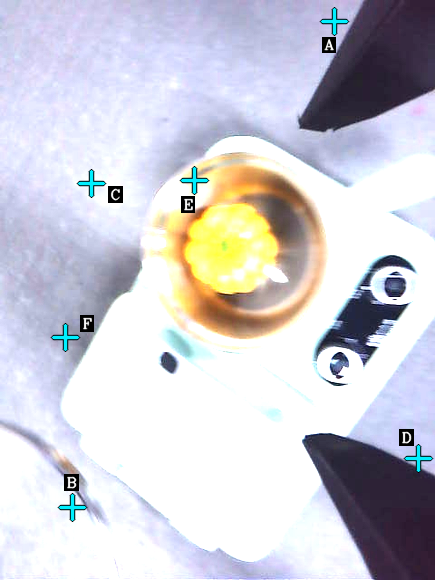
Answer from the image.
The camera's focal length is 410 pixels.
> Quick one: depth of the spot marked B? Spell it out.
fifty-four centimetres
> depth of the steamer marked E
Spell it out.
thirty-one centimetres
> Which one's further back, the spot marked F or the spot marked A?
the spot marked F
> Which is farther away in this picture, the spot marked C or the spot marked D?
the spot marked C
